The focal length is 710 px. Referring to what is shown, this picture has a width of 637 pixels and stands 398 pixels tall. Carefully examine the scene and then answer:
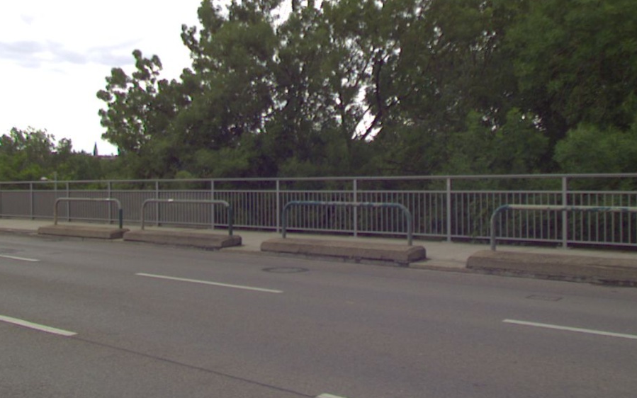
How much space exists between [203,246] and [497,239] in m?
5.83

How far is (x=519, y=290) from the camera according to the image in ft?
31.0

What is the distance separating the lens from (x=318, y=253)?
1272cm

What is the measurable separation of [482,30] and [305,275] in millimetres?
12939

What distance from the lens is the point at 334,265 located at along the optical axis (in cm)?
1208

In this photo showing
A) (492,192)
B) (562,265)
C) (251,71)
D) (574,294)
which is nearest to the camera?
(574,294)

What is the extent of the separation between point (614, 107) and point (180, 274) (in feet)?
39.5

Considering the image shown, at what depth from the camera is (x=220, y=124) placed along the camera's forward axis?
21.9 meters

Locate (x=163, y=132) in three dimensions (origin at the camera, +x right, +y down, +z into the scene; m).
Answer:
(-4.99, -2.06, 22.34)

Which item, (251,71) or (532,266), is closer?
(532,266)

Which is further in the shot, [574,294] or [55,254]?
[55,254]

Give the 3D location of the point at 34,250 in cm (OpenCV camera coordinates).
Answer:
(-629, 111, 1528)

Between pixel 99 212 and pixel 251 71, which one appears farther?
pixel 99 212

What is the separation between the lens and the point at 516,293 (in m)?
9.01

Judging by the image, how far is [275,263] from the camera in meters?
12.4

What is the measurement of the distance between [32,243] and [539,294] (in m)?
12.7

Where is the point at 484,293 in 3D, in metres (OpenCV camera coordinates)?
(2.07, 1.15, 9.15)

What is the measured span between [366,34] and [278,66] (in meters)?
2.83

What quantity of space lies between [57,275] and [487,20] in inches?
582

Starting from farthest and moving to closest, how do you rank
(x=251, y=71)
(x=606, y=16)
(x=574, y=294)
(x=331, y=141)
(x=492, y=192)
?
(x=331, y=141)
(x=251, y=71)
(x=606, y=16)
(x=492, y=192)
(x=574, y=294)

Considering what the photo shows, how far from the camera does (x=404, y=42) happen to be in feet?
72.9

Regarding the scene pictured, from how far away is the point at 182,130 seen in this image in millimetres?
21226

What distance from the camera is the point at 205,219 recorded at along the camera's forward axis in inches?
741
